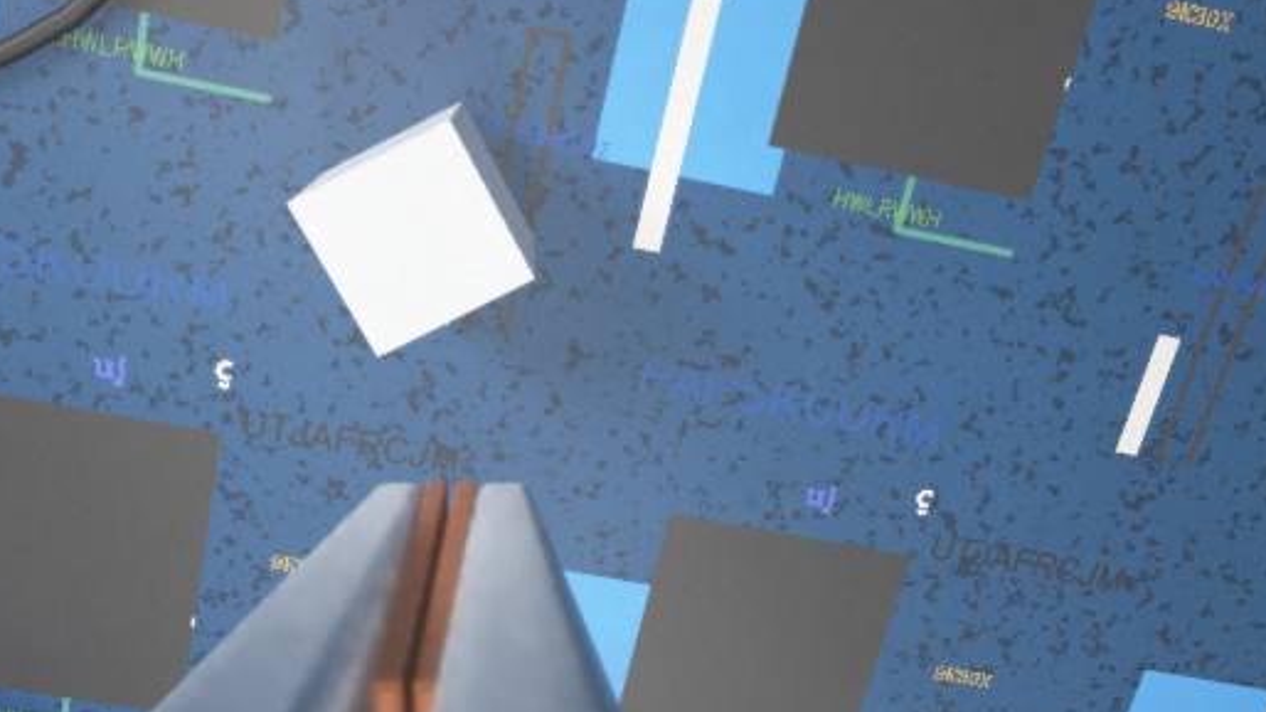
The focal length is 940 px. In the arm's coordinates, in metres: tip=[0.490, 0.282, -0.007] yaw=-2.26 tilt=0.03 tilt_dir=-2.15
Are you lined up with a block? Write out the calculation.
Block: at (417, 230)
Where the gripper would land: (488, 273)
Gap right in the image ~ -0.013 m
Gap up in the image ~ 0.008 m
Image right, in the arm's axes = (cos(yaw), sin(yaw)) = (cos(-2.26), sin(-2.26)) = (-0.636, -0.772)
Image up, in the arm's axes = (-sin(yaw), cos(yaw)) = (0.772, -0.636)
Move = gap right * image right + gap up * image up = -0.013 * (-0.636, -0.772) + 0.008 * (0.772, -0.636) = (0.014, 0.005) m
Target = tip + move = (0.490, 0.282) + (0.014, 0.005) = (0.504, 0.287) m
Distance to move = sqrt(0.014**2 + 0.005**2) = 0.015 m
Lined up (within 0.02 m)? 0.015 < 0.02, so yes
